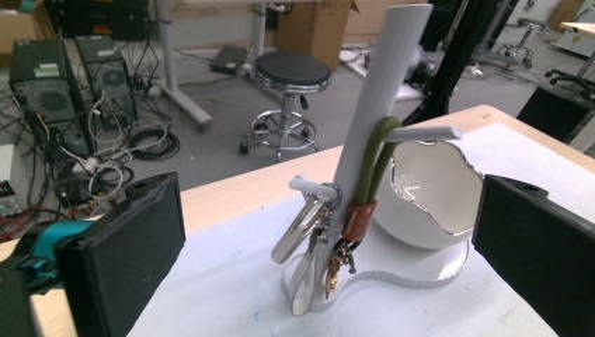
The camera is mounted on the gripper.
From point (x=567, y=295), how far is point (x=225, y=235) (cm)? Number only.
31.2
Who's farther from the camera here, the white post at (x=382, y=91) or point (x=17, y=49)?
point (x=17, y=49)
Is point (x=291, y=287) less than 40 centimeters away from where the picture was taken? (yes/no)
yes
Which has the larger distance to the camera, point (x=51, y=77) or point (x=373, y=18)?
point (x=373, y=18)
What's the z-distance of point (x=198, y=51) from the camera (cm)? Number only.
235.3
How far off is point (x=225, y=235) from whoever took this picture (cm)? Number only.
34.2
